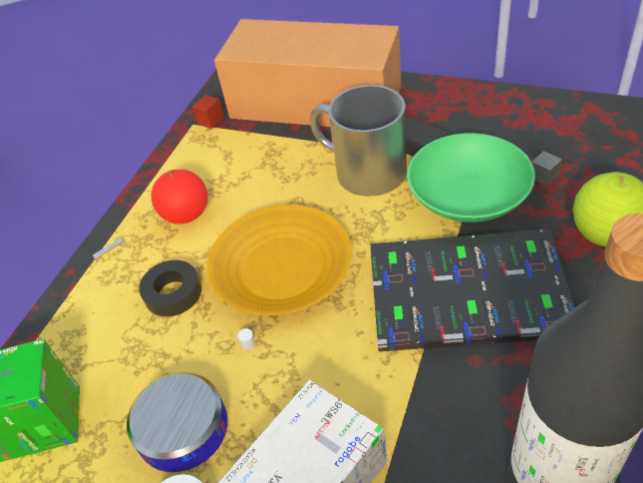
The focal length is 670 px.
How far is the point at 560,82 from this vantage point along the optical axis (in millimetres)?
2104

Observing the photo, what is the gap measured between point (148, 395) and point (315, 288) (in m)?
0.20

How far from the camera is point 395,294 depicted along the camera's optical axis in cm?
67.6

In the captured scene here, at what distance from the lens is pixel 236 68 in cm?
86.6

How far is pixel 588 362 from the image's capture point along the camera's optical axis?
37.1 cm

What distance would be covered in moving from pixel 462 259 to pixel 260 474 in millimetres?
313

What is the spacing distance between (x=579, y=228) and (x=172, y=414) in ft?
1.46

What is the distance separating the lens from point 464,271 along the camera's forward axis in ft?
2.25

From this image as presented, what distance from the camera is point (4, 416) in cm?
56.5

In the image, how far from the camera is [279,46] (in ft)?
2.85

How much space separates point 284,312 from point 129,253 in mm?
224

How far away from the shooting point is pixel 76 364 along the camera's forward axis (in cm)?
67.8

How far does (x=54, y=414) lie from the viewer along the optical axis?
0.58 meters

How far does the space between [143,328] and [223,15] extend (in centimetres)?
217.3

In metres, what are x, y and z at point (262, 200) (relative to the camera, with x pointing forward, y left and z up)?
(0.811, 0.071, 0.050)

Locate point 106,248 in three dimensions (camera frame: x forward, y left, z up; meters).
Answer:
(0.778, 0.249, -0.009)

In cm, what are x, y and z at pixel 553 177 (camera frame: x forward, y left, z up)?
(77.5, -27.0, 7.5)
